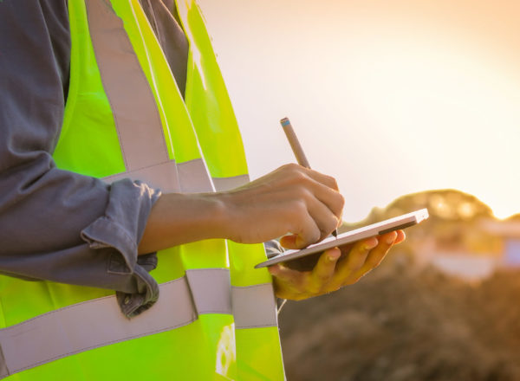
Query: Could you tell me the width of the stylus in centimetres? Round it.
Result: 1
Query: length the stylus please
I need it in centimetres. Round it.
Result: 16
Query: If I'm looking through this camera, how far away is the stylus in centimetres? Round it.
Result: 109
